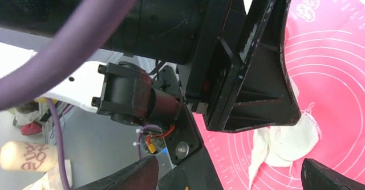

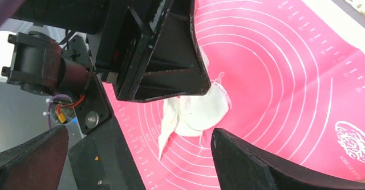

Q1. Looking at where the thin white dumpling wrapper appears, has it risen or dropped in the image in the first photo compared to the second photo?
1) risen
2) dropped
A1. 2

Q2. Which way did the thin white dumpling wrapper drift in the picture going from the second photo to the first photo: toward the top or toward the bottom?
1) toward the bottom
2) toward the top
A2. 1

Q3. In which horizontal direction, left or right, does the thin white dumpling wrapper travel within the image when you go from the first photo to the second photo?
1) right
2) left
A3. 2

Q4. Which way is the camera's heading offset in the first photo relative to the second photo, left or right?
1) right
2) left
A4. 2

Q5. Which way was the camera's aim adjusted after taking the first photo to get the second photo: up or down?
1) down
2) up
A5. 1

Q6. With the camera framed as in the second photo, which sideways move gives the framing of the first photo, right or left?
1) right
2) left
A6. 2

